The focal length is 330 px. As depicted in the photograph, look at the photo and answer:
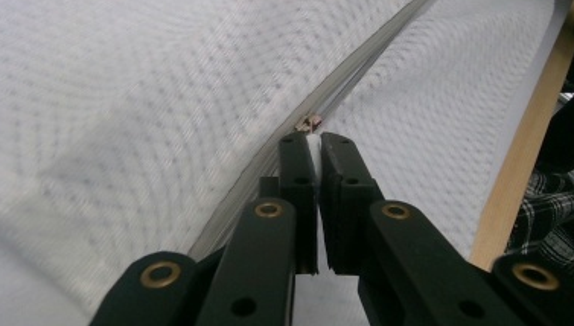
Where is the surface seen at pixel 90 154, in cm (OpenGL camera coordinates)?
(-7.4, 0.3, -12.5)

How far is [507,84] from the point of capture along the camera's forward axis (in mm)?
219

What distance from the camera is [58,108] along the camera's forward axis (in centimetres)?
12.8

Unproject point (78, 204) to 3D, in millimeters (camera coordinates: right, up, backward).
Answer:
(-74, -15, -117)

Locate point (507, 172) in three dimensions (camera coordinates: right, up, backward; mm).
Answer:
(146, -7, -214)

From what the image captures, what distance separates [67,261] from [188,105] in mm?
71

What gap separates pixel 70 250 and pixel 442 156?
17.3 centimetres

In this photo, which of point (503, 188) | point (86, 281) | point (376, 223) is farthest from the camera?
point (503, 188)

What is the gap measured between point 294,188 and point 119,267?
0.235 ft

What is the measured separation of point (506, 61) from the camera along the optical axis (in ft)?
0.734

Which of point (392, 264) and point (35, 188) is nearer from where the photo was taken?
point (392, 264)

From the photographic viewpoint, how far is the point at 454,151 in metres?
0.180

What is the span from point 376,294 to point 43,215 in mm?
111

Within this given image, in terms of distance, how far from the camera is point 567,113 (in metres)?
0.406

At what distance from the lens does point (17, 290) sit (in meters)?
0.103

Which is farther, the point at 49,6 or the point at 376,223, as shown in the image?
the point at 49,6

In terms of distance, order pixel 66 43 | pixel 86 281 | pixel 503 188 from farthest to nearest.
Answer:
1. pixel 503 188
2. pixel 66 43
3. pixel 86 281

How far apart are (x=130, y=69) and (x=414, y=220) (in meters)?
0.130

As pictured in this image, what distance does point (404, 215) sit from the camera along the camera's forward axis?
73 millimetres

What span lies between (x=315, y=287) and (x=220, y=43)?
0.377ft

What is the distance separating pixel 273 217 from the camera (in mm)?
74

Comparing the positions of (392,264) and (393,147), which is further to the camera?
(393,147)

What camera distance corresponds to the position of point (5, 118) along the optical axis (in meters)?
0.122
